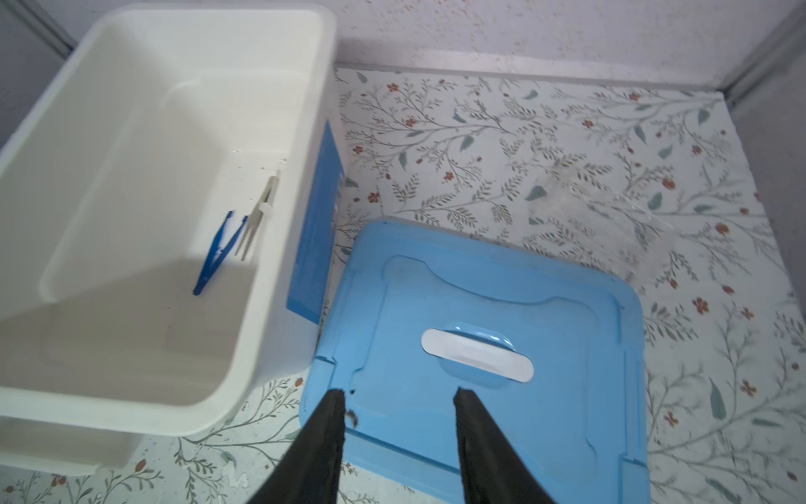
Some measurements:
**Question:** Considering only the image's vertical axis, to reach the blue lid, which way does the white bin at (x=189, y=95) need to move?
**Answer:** Down.

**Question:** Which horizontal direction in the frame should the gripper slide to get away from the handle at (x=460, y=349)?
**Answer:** Left.

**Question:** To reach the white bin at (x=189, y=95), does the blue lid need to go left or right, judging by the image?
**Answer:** Left.

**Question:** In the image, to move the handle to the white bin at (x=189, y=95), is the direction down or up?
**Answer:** Up.

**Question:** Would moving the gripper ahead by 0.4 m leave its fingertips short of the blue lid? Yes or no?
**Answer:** No.

